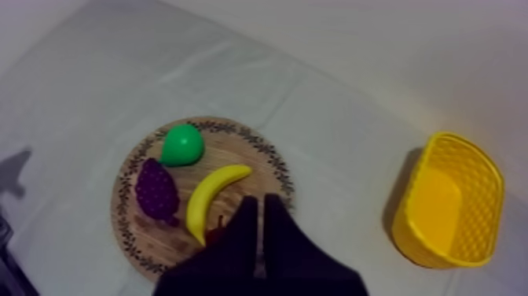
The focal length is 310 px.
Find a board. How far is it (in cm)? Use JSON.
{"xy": [239, 148], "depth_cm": 52.5}
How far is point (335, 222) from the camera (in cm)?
48.4
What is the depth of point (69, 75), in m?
0.58
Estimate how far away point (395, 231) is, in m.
0.45
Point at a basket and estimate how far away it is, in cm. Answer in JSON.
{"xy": [449, 201], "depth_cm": 51.2}
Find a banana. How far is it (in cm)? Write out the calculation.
Location: (209, 197)
Edges: (190, 232), (233, 165)
Size in the image = √((233 - 190)² + (232 - 165)²) = 80 px
Real size ≈ 12.6 cm
Depth = focal length × real size / size in the image = 310 × 12.6 / 80 = 48.8 cm
